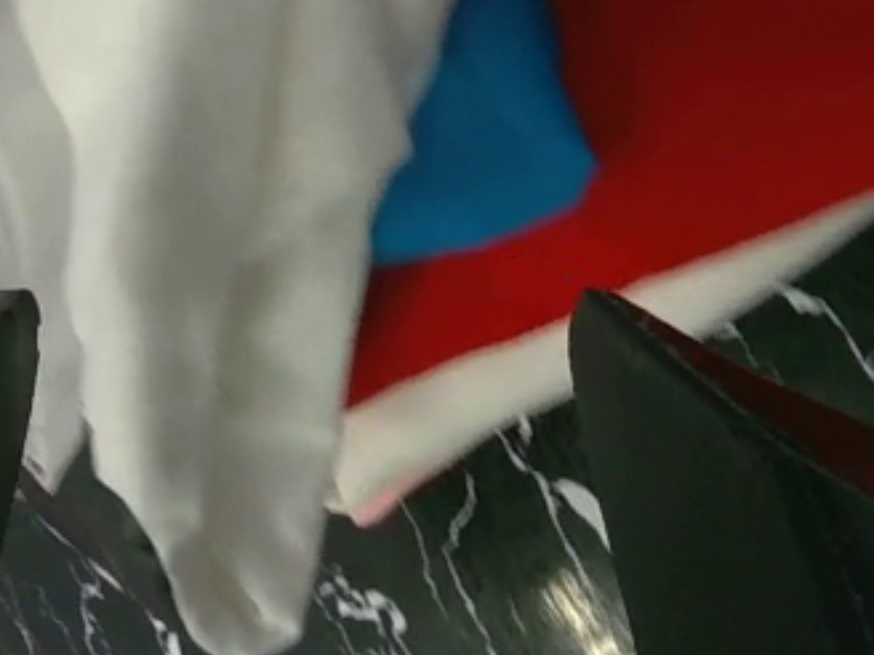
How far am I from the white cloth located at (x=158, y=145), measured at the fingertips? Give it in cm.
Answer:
Estimated at 4.1 centimeters.
